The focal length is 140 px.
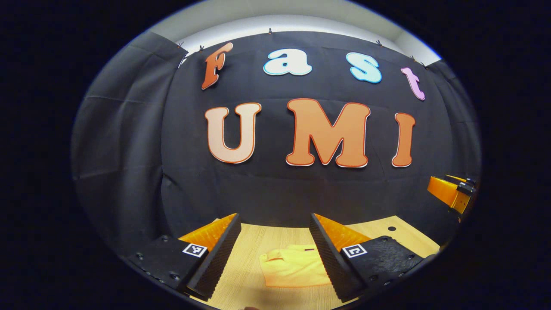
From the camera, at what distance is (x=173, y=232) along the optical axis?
559mm

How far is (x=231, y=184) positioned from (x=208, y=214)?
10.92 inches

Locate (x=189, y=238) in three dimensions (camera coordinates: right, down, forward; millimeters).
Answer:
(-71, 75, 78)

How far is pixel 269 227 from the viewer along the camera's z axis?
0.662 meters

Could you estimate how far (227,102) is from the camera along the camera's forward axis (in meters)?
0.631

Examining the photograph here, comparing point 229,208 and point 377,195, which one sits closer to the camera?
point 377,195

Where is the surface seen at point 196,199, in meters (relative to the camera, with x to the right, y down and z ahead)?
(-0.452, 0.261, 0.659)

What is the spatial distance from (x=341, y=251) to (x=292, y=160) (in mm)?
539

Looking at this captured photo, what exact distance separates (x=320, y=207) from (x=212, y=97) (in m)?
0.883

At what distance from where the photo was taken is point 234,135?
652mm

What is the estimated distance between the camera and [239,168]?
66.1cm

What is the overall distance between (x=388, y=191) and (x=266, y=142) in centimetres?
70.4

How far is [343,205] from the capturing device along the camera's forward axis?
59.5 cm

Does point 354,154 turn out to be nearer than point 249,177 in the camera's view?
Yes

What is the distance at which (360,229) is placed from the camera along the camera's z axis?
54.3 cm

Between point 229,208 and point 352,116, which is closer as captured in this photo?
point 352,116

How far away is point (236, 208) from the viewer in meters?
0.681

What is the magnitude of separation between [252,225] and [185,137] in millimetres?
674

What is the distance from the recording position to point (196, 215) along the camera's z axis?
64.8 cm

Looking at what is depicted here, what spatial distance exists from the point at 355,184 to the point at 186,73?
1.246m

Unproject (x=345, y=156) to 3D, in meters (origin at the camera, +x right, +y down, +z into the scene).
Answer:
(0.297, -0.013, 0.540)
